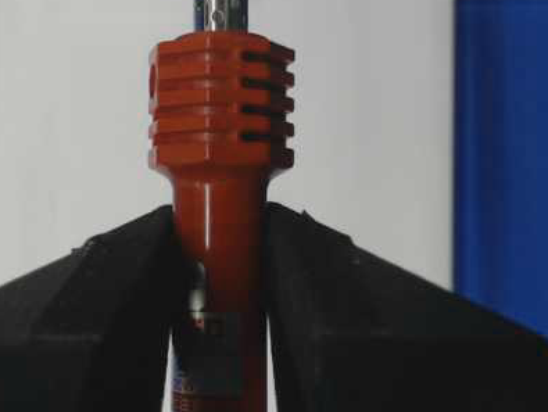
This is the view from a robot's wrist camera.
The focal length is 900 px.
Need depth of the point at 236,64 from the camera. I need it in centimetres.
14.4 cm
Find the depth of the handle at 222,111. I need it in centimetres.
14.3 cm
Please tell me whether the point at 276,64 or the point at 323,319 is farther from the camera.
The point at 276,64
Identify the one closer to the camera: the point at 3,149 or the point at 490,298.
The point at 3,149
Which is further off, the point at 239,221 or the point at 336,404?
The point at 239,221
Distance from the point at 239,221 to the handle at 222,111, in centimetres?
1.8 cm
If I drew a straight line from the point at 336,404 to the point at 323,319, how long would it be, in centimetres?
1.4 cm
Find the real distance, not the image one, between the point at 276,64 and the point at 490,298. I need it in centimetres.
22.5 cm
